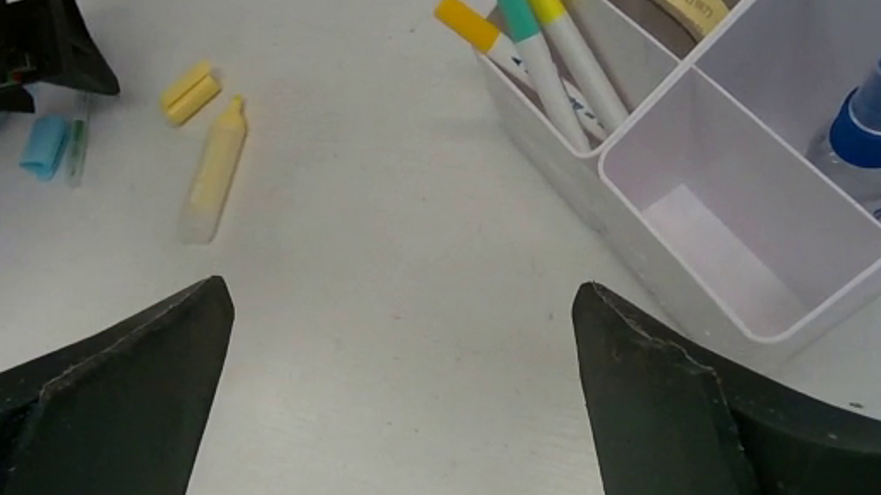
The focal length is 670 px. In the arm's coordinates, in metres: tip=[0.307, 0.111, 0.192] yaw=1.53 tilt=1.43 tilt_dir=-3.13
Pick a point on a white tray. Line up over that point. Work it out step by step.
White tray: at (700, 192)
Spot straight below the gripper: (535, 457)
Offset right in the picture ≈ 0.088 m
Offset up in the picture ≈ 0.111 m
Picture right, in the arm's axes = (cos(yaw), sin(yaw)) = (cos(1.53), sin(1.53)) = (0.041, 0.999)
Picture up, in the arm's axes = (-sin(yaw), cos(yaw)) = (-0.999, 0.041)
Move = offset right * picture right + offset up * picture up = 0.088 * (0.041, 0.999) + 0.111 * (-0.999, 0.041) = (-0.107, 0.092) m
Target = tip + move = (0.307, 0.111) + (-0.107, 0.092) = (0.200, 0.203) m
Distance to move = sqrt((-0.107)^2 + 0.092^2) = 0.141 m
Lined up to begin with (within 0.02 m)? 0.141 >= 0.02, so no
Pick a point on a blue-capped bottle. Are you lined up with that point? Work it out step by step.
Blue-capped bottle: at (864, 153)
Spot straight below the gripper: (535, 457)
Offset right in the picture ≈ 0.125 m
Offset up in the picture ≈ 0.064 m
Picture right, in the arm's axes = (cos(yaw), sin(yaw)) = (cos(1.53), sin(1.53)) = (0.041, 0.999)
Picture up, in the arm's axes = (-sin(yaw), cos(yaw)) = (-0.999, 0.041)
Move = offset right * picture right + offset up * picture up = 0.125 * (0.041, 0.999) + 0.064 * (-0.999, 0.041) = (-0.059, 0.127) m
Target = tip + move = (0.307, 0.111) + (-0.059, 0.127) = (0.248, 0.238) m
Distance to move = sqrt((-0.059)^2 + 0.127^2) = 0.140 m
Lined up (within 0.02 m)? 0.140 >= 0.02, so no
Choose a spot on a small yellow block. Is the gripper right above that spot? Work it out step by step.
Small yellow block: at (197, 86)
Spot straight below the gripper: (535, 457)
Offset right in the picture ≈ -0.203 m
Offset up in the picture ≈ 0.244 m
Picture right, in the arm's axes = (cos(yaw), sin(yaw)) = (cos(1.53), sin(1.53)) = (0.041, 0.999)
Picture up, in the arm's axes = (-sin(yaw), cos(yaw)) = (-0.999, 0.041)
Move = offset right * picture right + offset up * picture up = -0.203 * (0.041, 0.999) + 0.244 * (-0.999, 0.041) = (-0.252, -0.193) m
Target = tip + move = (0.307, 0.111) + (-0.252, -0.193) = (0.055, -0.082) m
Distance to move = sqrt((-0.252)^2 + (-0.193)^2) = 0.317 m
Lined up (within 0.02 m)? 0.317 >= 0.02, so no
